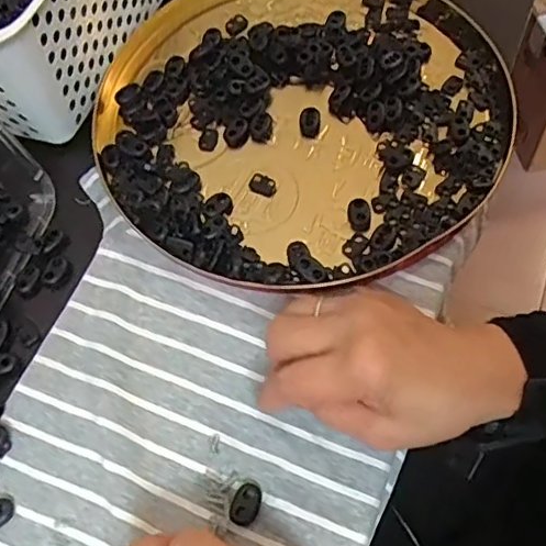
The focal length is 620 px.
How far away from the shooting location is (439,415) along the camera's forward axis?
1.005 ft

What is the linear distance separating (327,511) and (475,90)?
0.314 meters

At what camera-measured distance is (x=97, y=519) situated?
1.130 feet

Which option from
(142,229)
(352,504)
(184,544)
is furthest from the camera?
(142,229)

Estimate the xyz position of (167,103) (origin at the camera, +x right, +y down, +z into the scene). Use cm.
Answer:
(-7.8, -12.5, 46.9)

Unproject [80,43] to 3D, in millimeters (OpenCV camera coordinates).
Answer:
(-133, -160, 445)

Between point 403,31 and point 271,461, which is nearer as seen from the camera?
point 271,461

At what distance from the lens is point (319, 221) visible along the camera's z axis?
1.355 feet

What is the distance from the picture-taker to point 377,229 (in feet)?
1.332

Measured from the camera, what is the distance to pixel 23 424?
0.374 m

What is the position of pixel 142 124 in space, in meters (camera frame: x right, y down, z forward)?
(-0.094, -0.107, 0.458)

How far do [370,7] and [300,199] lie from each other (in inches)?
7.58

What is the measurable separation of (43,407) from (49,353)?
0.111 feet

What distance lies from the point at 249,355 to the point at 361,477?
3.80 inches

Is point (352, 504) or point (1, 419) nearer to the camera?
point (352, 504)

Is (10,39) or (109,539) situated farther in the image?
(10,39)

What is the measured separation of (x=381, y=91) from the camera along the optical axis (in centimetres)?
44.8

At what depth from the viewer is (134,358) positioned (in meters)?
0.387

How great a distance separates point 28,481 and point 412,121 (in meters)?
0.339

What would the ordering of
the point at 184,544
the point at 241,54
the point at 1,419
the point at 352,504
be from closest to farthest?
the point at 184,544 → the point at 352,504 → the point at 1,419 → the point at 241,54

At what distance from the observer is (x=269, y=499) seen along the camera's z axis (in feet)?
1.110

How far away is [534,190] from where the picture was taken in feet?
4.300

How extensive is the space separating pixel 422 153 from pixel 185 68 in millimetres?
194
